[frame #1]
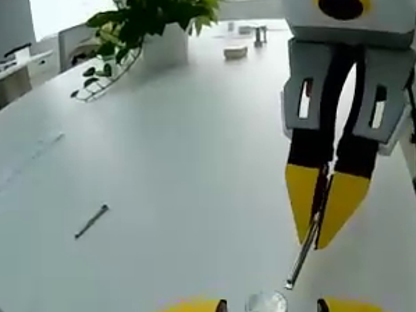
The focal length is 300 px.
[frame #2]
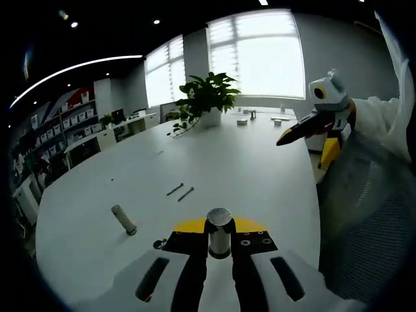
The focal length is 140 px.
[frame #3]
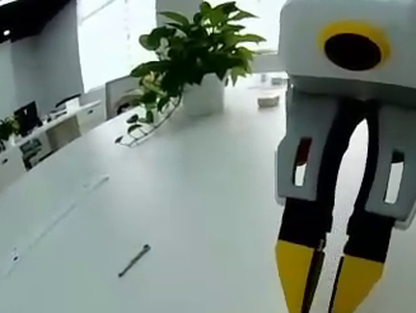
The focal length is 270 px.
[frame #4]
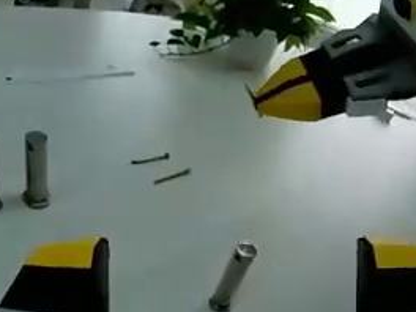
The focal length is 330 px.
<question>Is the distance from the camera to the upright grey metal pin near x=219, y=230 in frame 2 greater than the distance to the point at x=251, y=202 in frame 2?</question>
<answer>no</answer>
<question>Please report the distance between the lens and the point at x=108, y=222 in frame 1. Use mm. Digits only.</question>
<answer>296</answer>
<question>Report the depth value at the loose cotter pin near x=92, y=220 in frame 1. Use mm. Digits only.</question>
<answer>300</answer>
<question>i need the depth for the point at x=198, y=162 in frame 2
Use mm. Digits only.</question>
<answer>451</answer>
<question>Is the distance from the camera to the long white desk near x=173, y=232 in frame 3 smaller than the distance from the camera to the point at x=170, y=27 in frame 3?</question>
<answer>yes</answer>
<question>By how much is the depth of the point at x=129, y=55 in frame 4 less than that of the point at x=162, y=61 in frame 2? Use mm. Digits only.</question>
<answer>2146</answer>
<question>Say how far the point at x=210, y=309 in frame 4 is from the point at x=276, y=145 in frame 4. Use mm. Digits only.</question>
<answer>338</answer>
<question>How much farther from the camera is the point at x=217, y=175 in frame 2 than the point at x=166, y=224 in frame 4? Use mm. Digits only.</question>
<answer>68</answer>
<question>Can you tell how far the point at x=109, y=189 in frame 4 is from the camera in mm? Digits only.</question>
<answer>323</answer>
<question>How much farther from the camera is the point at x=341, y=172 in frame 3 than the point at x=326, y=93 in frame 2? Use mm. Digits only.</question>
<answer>197</answer>
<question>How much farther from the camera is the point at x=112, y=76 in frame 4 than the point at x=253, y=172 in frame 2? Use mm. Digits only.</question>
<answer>218</answer>
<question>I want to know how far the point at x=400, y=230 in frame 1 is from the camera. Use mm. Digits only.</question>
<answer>217</answer>
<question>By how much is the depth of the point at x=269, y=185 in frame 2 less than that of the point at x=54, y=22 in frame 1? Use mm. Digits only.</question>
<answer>2896</answer>
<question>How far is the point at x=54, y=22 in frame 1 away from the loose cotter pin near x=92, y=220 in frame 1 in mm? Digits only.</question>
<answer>3928</answer>
